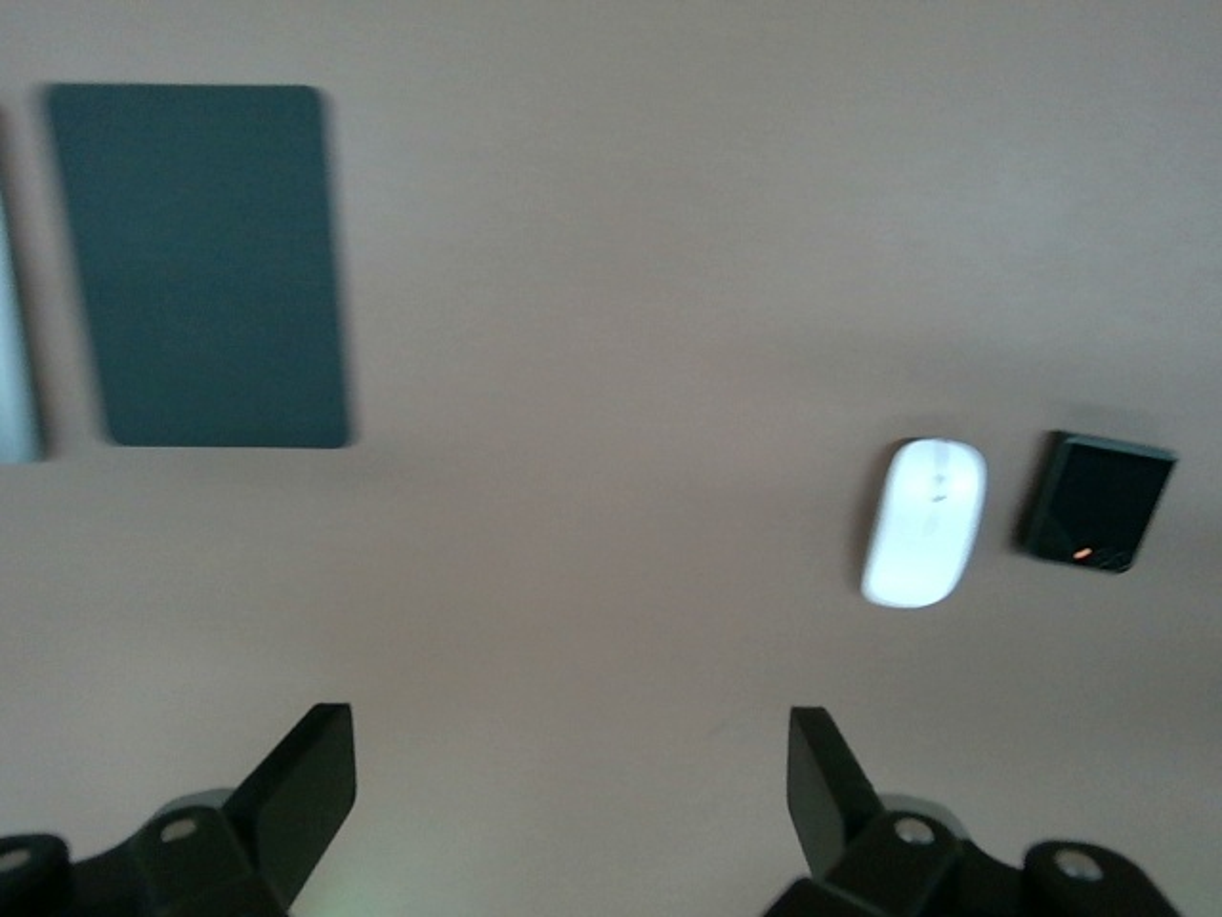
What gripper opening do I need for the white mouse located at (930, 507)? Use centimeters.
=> 6.0cm or so.
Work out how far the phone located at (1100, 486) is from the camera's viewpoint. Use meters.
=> Estimated at 0.461m.
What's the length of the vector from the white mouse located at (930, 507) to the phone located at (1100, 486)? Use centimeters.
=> Best guess: 11.6cm.
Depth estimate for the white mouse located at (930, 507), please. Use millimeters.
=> About 446mm.
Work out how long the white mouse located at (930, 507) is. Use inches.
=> It's 4.4in long.
